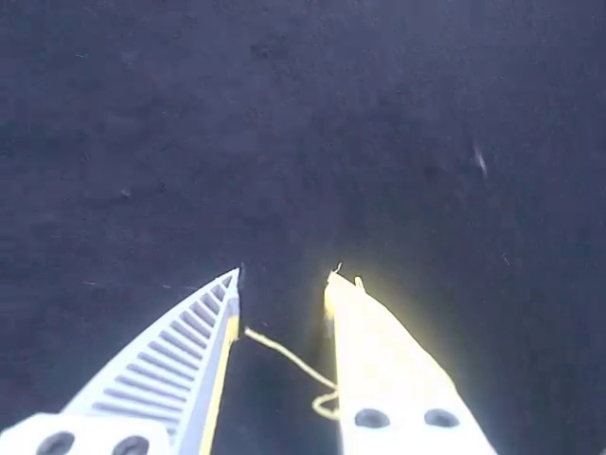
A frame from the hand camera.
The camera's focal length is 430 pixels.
For the log: distance between the spot at [141, 354] and the spot at [273, 433] in mm? Format: JSON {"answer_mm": 123}
Is it the spot at [397, 247] or the spot at [141, 354] that's closer to the camera? Format: JSON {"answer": "spot at [141, 354]"}
How far away from the viewer does the spot at [273, 433] sit in mm? Format: JSON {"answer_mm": 194}
Tell me if the spot at [162, 418] is nearer to the camera than 200 mm. Format: JSON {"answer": true}
depth from camera for the spot at [580, 221]
Give it in mm. Format: JSON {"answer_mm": 270}
More than 400 mm between the camera and the spot at [323, 156]? Format: JSON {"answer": false}
I want to know how far the spot at [41, 106] is from the camera. Give it in mm. Format: JSON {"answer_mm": 187}
How much is the distance from the spot at [580, 221] to the spot at [397, 247] in mm? Format: JSON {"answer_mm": 133}
